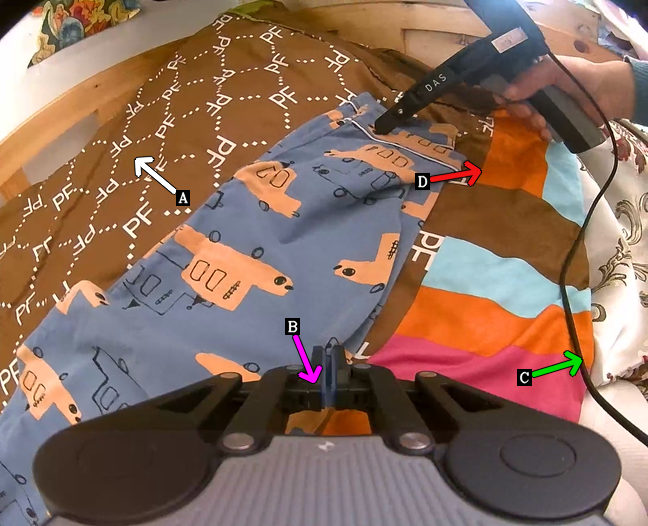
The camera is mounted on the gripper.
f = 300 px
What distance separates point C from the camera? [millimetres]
approx. 132 mm
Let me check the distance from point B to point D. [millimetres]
approx. 235 mm
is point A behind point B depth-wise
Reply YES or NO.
YES
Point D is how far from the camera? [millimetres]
approx. 235 mm
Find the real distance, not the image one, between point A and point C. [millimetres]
approx. 440 mm
